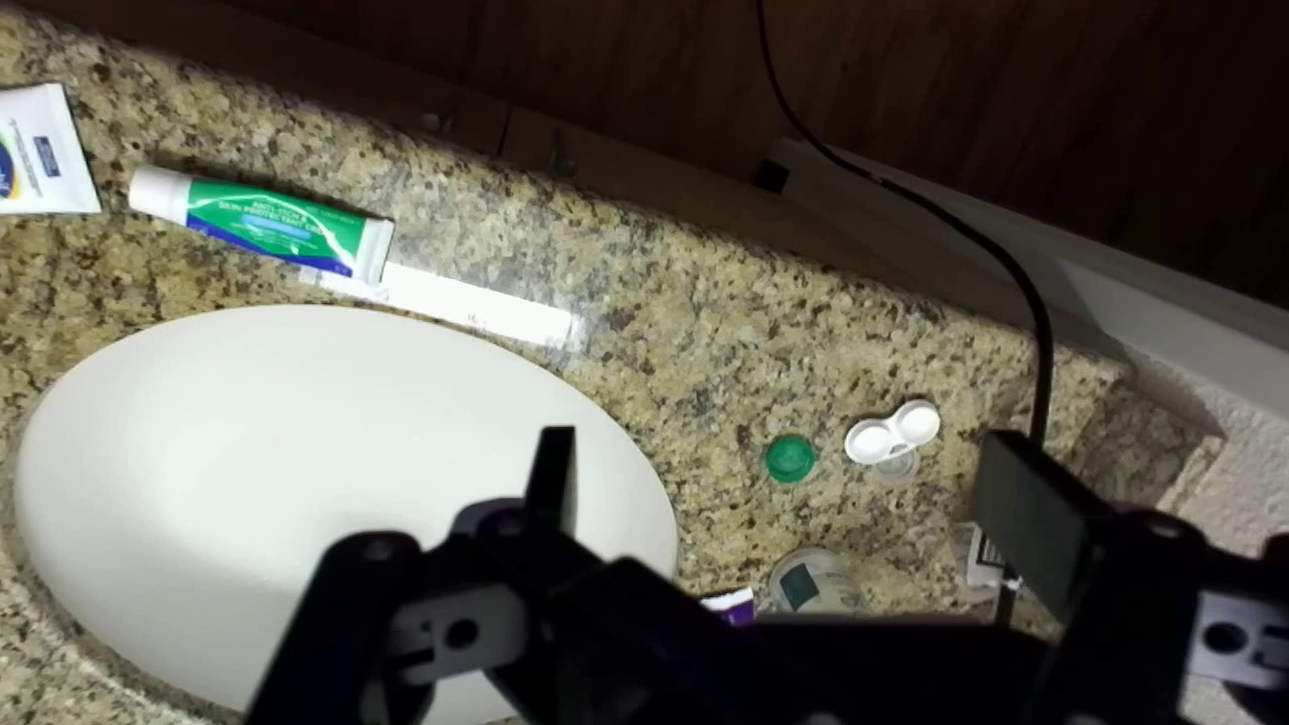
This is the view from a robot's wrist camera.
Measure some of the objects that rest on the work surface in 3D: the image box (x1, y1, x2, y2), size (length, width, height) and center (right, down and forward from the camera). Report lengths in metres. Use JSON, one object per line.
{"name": "green ointment tube", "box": [129, 166, 394, 284], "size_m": [0.116, 0.032, 0.023], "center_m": [-0.188, -0.074, 0.370]}

